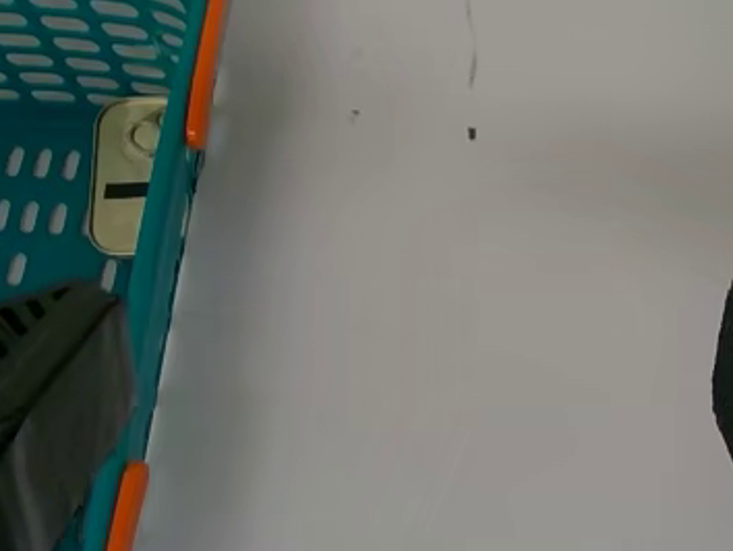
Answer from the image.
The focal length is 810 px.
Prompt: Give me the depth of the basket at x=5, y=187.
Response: The scene depth at the basket at x=5, y=187 is 55.2 cm.

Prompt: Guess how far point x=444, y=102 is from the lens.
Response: Measured from the camera, point x=444, y=102 is 40.1 cm away.

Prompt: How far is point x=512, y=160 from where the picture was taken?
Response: Looking through the camera, point x=512, y=160 is about 39.1 cm away.

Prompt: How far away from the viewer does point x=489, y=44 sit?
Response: Seen from the camera, point x=489, y=44 lies at a depth of 40.9 cm.

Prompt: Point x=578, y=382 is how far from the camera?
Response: Seen from the camera, point x=578, y=382 lies at a depth of 36.1 cm.

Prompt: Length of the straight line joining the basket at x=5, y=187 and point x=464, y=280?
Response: The straight-line distance between the basket at x=5, y=187 and point x=464, y=280 is 33.3 cm.

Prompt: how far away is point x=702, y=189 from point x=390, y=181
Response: Going straight from point x=390, y=181 to point x=702, y=189 covers 15.5 cm.

